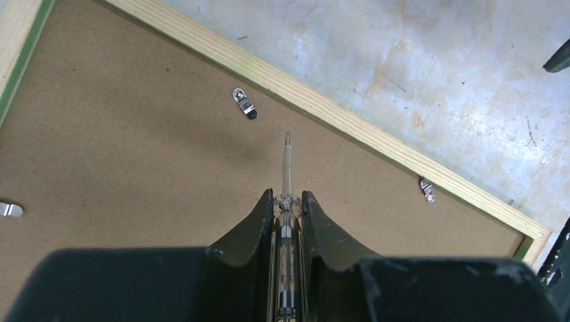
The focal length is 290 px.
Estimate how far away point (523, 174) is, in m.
0.271
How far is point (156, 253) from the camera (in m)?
0.034
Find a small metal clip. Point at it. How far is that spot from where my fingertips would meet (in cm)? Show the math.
Where the fingertips would meet: pixel (289, 198), depth ≈ 14.9 cm
Small metal clip: pixel (242, 100), depth ≈ 19.6 cm
Ahead = object depth − fingertip depth = 19.6 − 14.9 = 4.7 cm
Right of the fingertips ≈ -3.2 cm
Down from the fingertips ≈ -6.0 cm
Total distance = √(ahead² + right² + down²) = √(4.7² + (-3.2)² + (-6.0)²) = 8.3 cm
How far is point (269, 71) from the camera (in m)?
0.188
